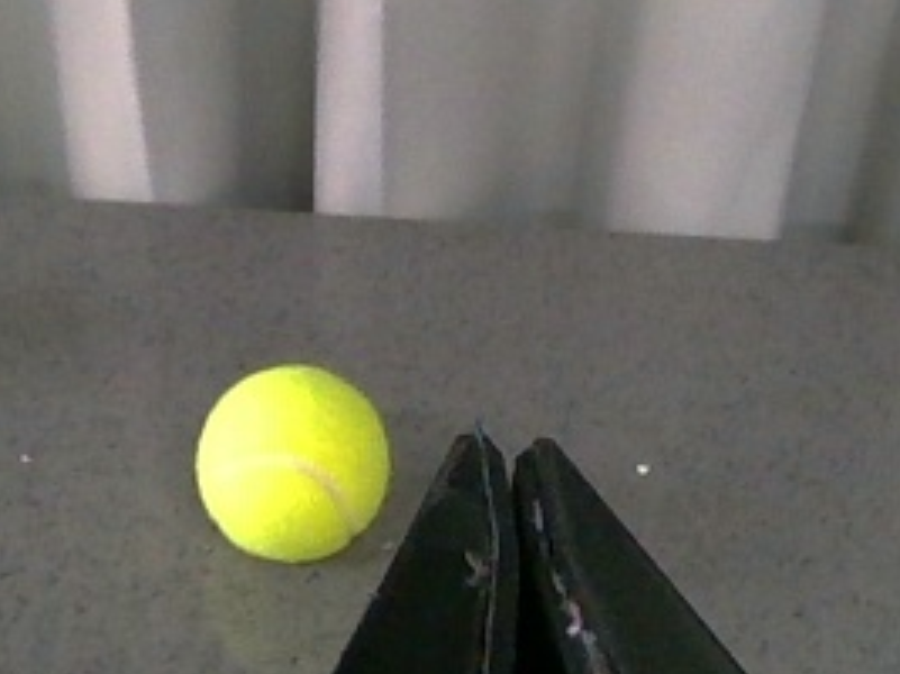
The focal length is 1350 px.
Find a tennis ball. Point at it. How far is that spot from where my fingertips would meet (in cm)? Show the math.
Where the fingertips would meet: at (474, 476), depth ≈ 10.0 cm
Tennis ball: at (294, 446), depth ≈ 44.8 cm
Forward = object depth − fingertip depth = 44.8 − 10.0 = 34.8 cm
Right of the fingertips ≈ -3.3 cm
Down from the fingertips ≈ 6.8 cm
Straight-line distance = √(forward² + right² + down²) = √(34.8² + (-3.3)² + 6.8²) = 35.6 cm
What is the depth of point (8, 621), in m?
0.453
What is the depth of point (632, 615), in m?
0.078
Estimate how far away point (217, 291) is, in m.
0.617
